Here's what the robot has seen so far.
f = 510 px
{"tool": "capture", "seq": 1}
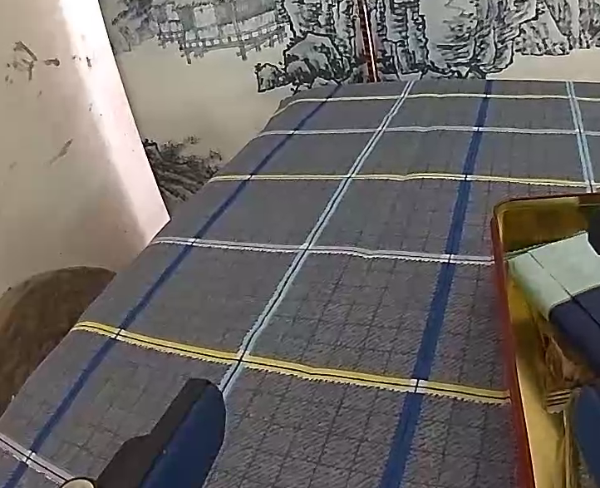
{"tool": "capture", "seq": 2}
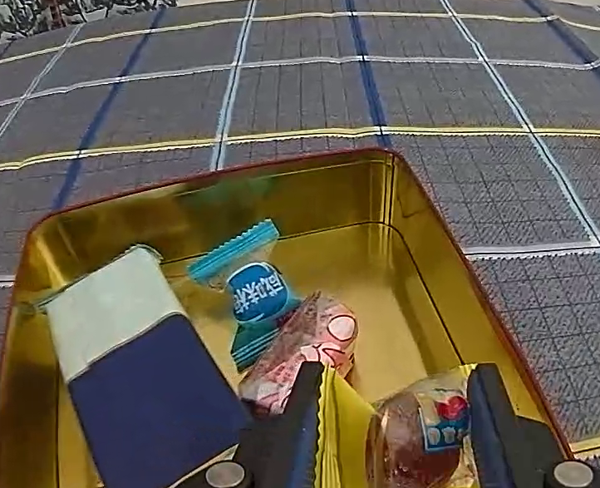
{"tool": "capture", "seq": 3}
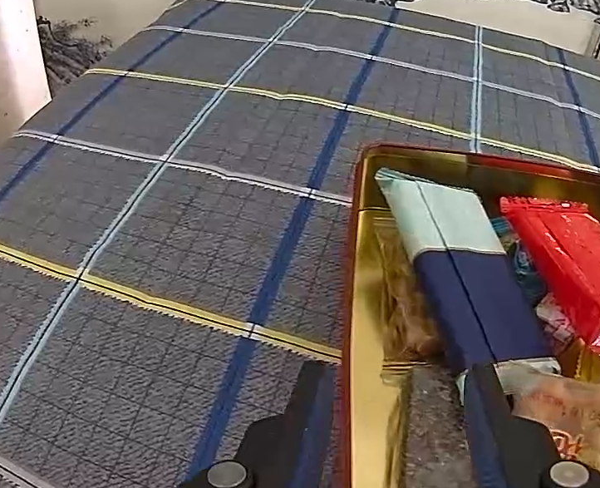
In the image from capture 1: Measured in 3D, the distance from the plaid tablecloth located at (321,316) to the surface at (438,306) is 70 mm.
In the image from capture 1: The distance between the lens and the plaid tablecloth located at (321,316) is 305 mm.
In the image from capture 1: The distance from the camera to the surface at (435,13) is 685 mm.
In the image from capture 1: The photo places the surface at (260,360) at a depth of 287 mm.
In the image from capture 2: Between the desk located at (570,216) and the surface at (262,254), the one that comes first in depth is the surface at (262,254).
